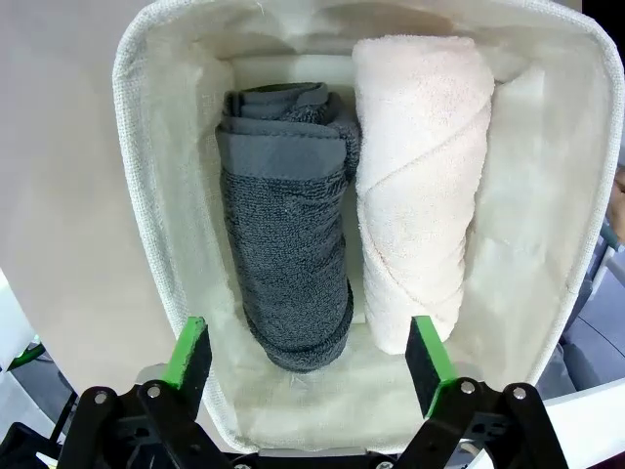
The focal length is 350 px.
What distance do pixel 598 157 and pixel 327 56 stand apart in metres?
0.171

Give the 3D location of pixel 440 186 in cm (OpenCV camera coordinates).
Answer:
(6.5, -2.8, 17.2)

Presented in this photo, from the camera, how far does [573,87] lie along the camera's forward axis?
0.146 metres

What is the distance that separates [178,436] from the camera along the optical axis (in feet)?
0.242

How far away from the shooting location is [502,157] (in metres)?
0.222

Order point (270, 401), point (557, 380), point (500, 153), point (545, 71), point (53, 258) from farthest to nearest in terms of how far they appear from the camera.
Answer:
point (557, 380) > point (53, 258) > point (270, 401) > point (500, 153) > point (545, 71)

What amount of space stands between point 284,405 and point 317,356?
0.177ft

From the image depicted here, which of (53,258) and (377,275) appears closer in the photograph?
(377,275)

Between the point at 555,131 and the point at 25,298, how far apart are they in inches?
21.55

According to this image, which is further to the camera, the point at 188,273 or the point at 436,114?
the point at 188,273

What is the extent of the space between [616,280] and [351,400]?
1.735 metres

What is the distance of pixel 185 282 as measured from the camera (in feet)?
0.568

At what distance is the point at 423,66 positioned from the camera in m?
0.136

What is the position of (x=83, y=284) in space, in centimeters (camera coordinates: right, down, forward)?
(-23.6, 4.5, 31.0)

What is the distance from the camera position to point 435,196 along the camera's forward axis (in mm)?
176

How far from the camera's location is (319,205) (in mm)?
186

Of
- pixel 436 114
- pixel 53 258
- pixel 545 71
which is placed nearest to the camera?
pixel 436 114

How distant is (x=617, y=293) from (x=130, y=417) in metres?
1.951

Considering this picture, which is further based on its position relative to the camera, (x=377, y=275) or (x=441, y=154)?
(x=377, y=275)

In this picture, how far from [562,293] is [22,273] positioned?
506 millimetres

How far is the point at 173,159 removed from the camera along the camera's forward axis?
15.8 cm

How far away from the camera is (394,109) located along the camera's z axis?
15.4cm

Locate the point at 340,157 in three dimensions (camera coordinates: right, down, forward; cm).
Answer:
(1.4, -4.2, 17.6)
